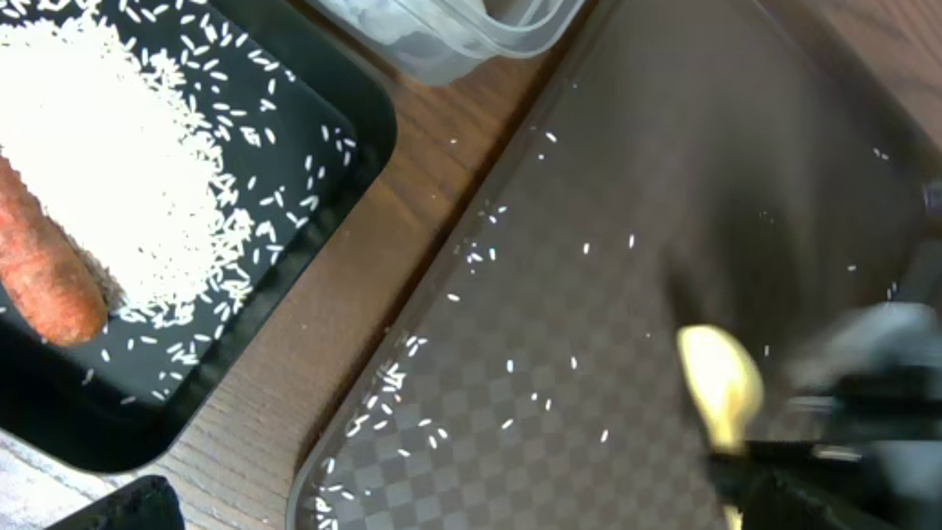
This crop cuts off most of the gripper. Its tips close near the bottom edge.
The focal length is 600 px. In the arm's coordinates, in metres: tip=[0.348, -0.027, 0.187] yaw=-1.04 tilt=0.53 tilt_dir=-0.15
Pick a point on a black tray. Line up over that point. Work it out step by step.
Black tray: at (97, 423)
Going straight down, the gripper lands at: (311, 346)
Error right in the image ≈ -0.089 m
Error up in the image ≈ -0.028 m
Image right, in the arm's axes = (cos(yaw), sin(yaw)) = (cos(-1.04), sin(-1.04)) = (0.506, -0.862)
Image up, in the arm's axes = (-sin(yaw), cos(yaw)) = (0.862, 0.506)
Move = error right × image right + error up × image up = -0.089 × (0.506, -0.862) + (-0.028) × (0.862, 0.506) = (-0.069, 0.063) m
New position = tip + move = (0.348, -0.027) + (-0.069, 0.063) = (0.279, 0.036) m
Length of the move = √((-0.069)² + 0.063²) = 0.093 m
Lined up already (within 0.02 m)? 0.093 ≥ 0.02, so no
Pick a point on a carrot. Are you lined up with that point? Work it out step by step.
Carrot: at (44, 276)
Going straight down, the gripper lands at: (311, 346)
Error right in the image ≈ -0.101 m
Error up in the image ≈ 0.034 m
Image right, in the arm's axes = (cos(yaw), sin(yaw)) = (cos(-1.04), sin(-1.04)) = (0.506, -0.862)
Image up, in the arm's axes = (-sin(yaw), cos(yaw)) = (0.862, 0.506)
Move = error right × image right + error up × image up = -0.101 × (0.506, -0.862) + 0.034 × (0.862, 0.506) = (-0.022, 0.104) m
New position = tip + move = (0.348, -0.027) + (-0.022, 0.104) = (0.326, 0.077) m
Length of the move = √((-0.022)² + 0.104²) = 0.106 m
Lined up (within 0.02 m)? 0.106 ≥ 0.02, so no
